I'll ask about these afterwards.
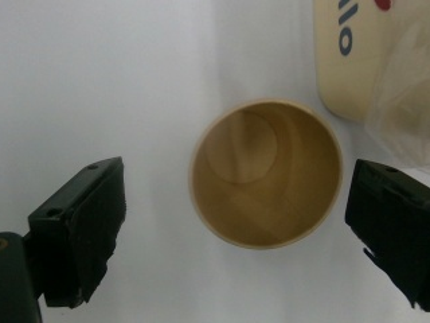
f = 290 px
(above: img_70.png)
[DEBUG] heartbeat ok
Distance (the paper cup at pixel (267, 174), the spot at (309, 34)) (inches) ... 4.0
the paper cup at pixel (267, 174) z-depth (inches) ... 8.6
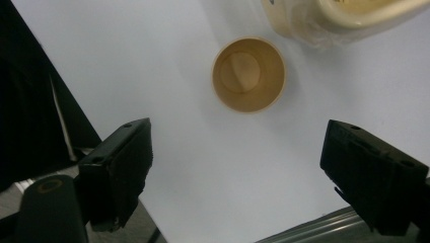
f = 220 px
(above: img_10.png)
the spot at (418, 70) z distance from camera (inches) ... 11.2
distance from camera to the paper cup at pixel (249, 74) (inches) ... 11.3
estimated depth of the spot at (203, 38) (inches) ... 11.0
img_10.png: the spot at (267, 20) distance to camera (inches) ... 10.7
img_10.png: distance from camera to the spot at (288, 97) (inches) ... 11.7
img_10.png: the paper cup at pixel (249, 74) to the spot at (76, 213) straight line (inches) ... 10.3
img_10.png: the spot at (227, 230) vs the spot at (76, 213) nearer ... spot at (76, 213)
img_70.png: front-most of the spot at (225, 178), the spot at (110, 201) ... spot at (110, 201)
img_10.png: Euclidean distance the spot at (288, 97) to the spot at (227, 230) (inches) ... 9.1
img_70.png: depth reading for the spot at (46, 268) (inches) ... 2.6
